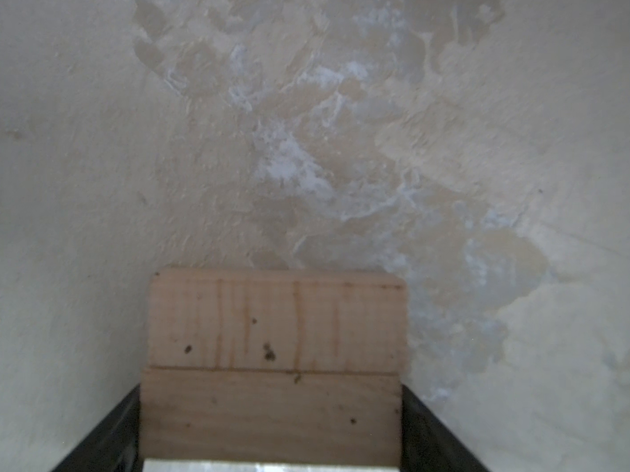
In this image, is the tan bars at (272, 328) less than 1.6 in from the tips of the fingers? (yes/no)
Yes
